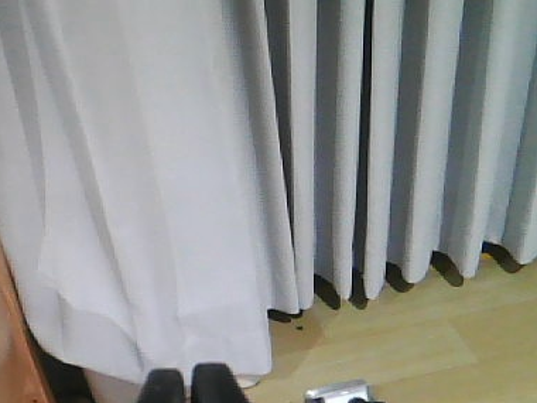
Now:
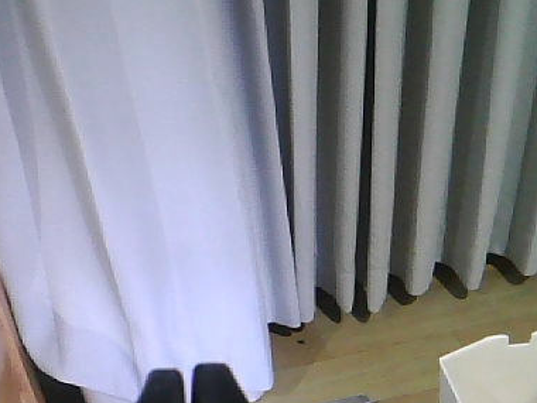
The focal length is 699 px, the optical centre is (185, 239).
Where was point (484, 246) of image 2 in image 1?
[479, 235]
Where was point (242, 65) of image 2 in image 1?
[242, 54]
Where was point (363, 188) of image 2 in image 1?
[361, 177]
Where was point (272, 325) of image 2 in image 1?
[271, 312]
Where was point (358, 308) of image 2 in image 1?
[355, 295]
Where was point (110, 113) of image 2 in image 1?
[114, 100]
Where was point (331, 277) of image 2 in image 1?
[329, 265]
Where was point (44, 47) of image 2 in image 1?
[49, 34]
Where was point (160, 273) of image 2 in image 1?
[161, 257]
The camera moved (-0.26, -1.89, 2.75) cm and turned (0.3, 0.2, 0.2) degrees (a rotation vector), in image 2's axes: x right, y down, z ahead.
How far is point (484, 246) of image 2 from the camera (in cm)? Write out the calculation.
In image 1: (479, 235)
Lens distortion: small
Without the rotation = (479, 235) rotated by (-0.3, -0.2, -0.2) degrees = (476, 238)
Shift in x = 476 - 484 = -8 px, too small to triangulate
Estimated depth ≈ 141.7 cm
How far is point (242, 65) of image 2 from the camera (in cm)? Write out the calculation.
In image 1: (242, 54)
Lens distortion: small
Without the rotation = (242, 54) rotated by (-0.3, -0.2, -0.2) degrees = (239, 58)
Shift in y = 58 - 65 = -7 px, too small to triangulate
Estimated depth ≈ 112.5 cm
